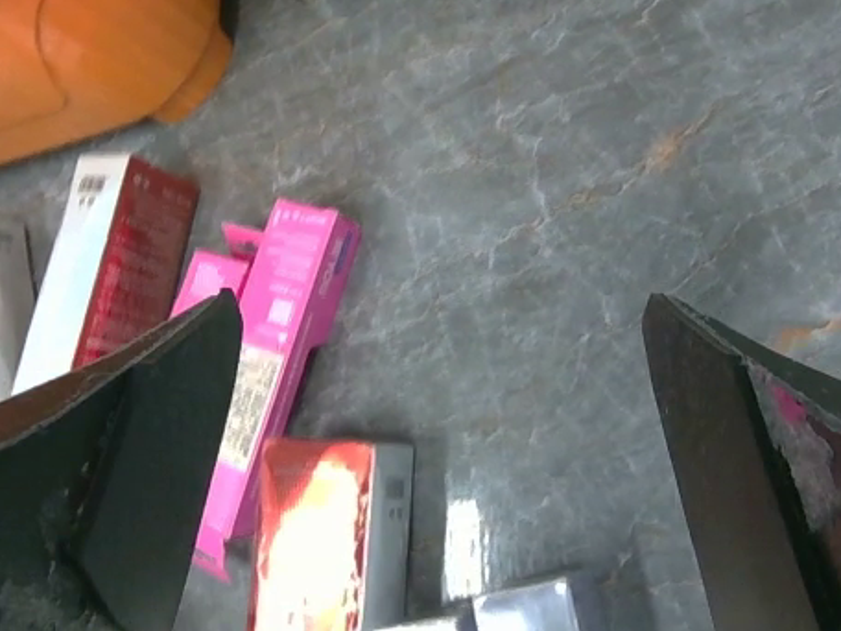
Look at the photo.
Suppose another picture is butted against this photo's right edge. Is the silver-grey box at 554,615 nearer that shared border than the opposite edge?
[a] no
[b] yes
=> [b]
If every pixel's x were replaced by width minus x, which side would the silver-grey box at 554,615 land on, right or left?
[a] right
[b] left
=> [b]
